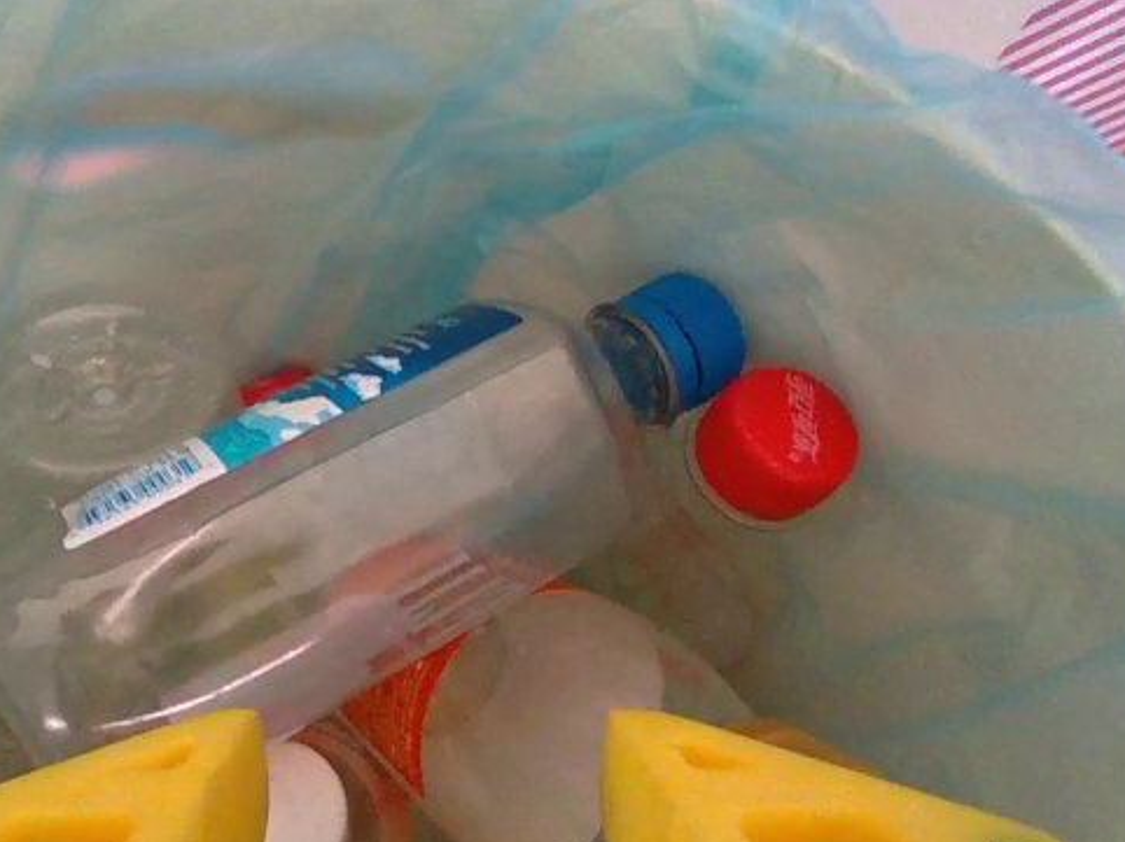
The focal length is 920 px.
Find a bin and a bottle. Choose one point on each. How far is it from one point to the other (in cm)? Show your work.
Bin: pixel (288, 122), depth ~ 20.1 cm
Bottle: pixel (351, 523), depth ~ 16.0 cm
Difference across the image ~ 8.5 cm
Depth difference = 20.1 - 16.0 = 4.1 cm
Distance = sqrt(difference across the image**2 + depth difference**2) = sqrt(8.5**2 + 4.1**2) = 9.4 cm
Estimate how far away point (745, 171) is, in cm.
17.8
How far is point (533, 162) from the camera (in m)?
0.20
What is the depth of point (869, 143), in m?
0.16
